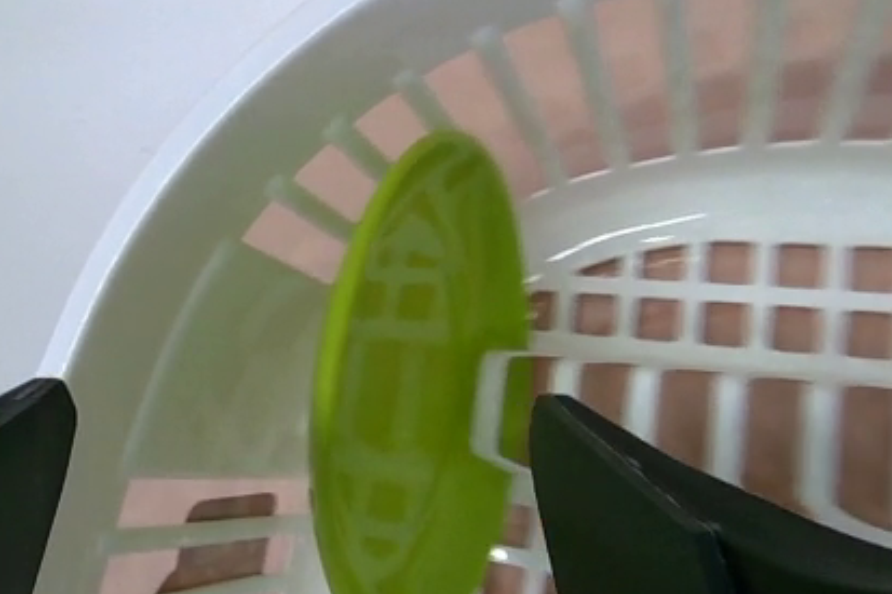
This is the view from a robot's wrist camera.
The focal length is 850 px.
Measured against the claw, the lime green plate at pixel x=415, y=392 lies right.
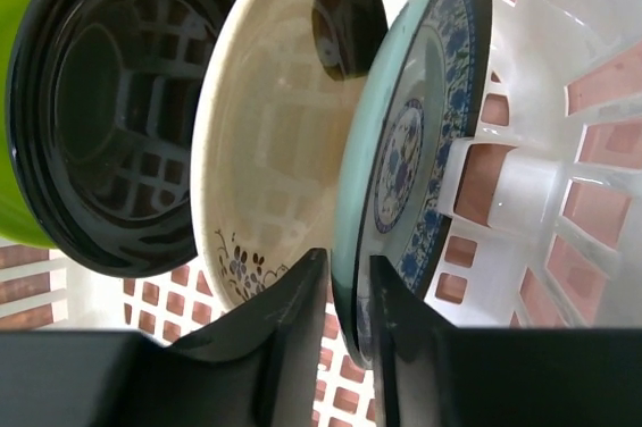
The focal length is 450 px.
Measured against the claw, the teal plate at pixel x=409, y=151 lies right.
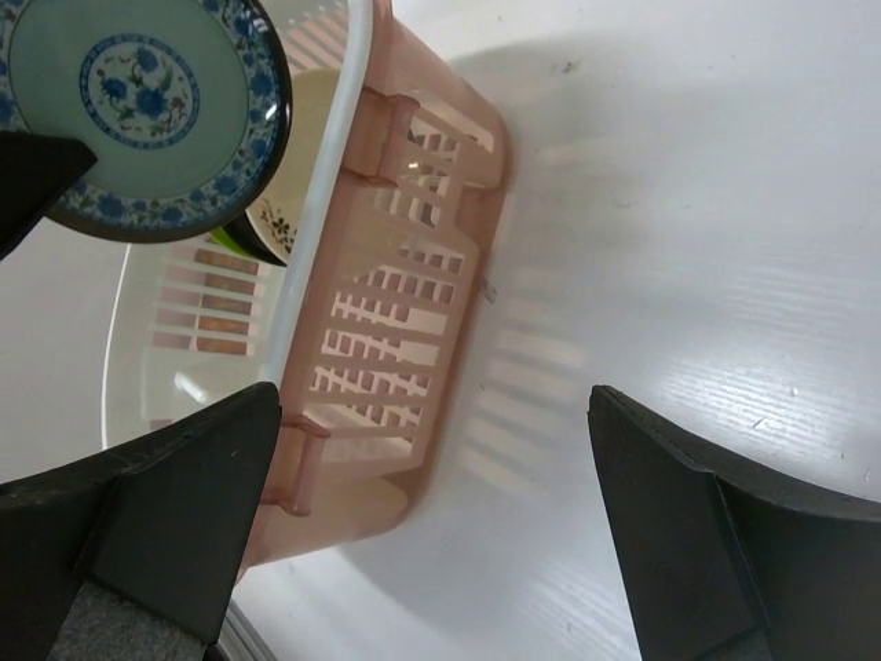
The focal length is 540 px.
Measured against the claw, the teal plate at pixel x=145, y=97 lies left.
